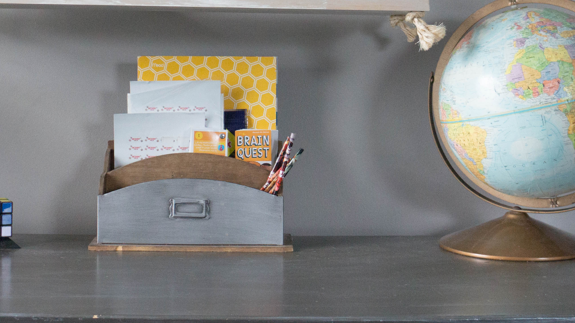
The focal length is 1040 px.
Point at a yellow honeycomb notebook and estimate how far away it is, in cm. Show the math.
Location: (232, 77)
Edges: (138, 56), (276, 95)
Size in the image = √((276 - 138)² + (95 - 56)²) = 143 px
Real size ≈ 22.4 cm
Distance = focal length × real size / size in the image = 1040 × 22.4 / 143 = 162.9 cm
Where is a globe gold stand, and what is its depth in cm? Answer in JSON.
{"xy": [516, 217], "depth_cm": 154.4}
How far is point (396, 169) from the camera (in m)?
1.701
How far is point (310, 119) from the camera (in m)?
1.698
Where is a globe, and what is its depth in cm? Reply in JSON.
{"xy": [536, 106], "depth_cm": 145.9}
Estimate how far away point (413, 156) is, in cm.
170.3
